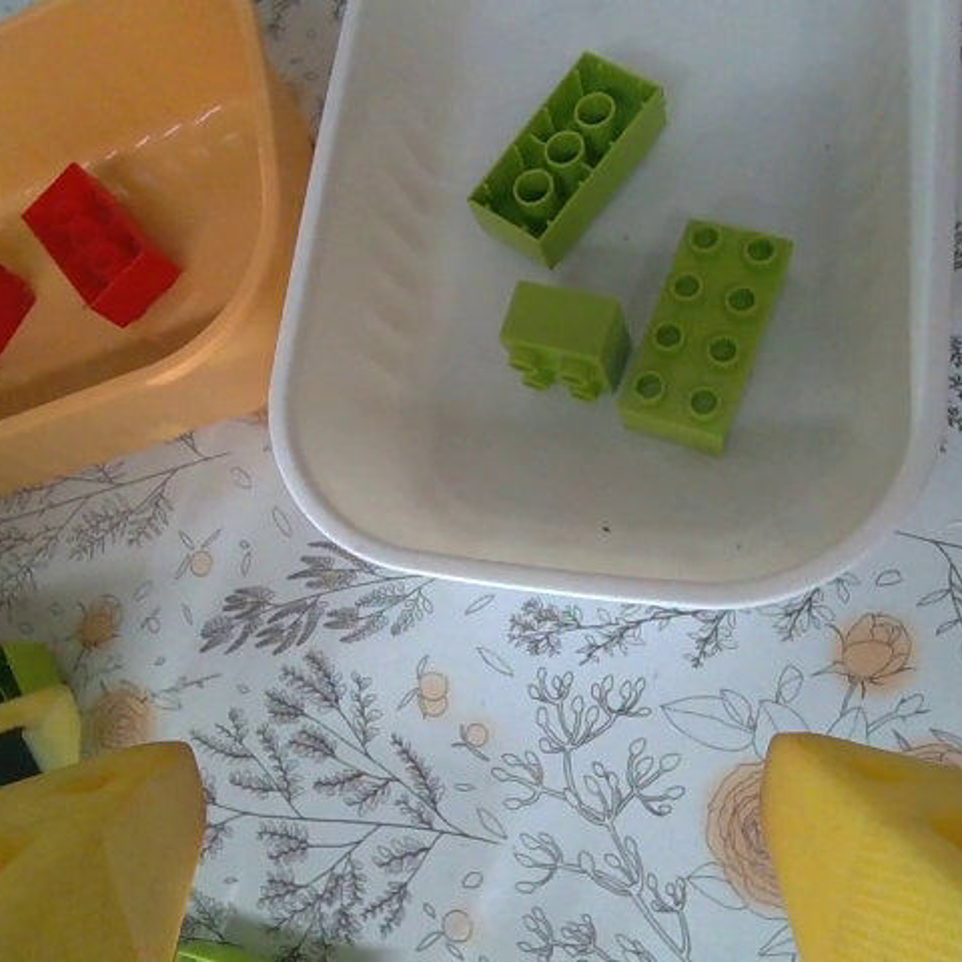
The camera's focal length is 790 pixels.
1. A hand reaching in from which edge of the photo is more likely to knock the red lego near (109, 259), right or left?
left
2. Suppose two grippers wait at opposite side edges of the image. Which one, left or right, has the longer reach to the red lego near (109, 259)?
right
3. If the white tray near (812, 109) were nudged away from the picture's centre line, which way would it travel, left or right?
right
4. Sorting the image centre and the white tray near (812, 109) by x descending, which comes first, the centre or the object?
the object
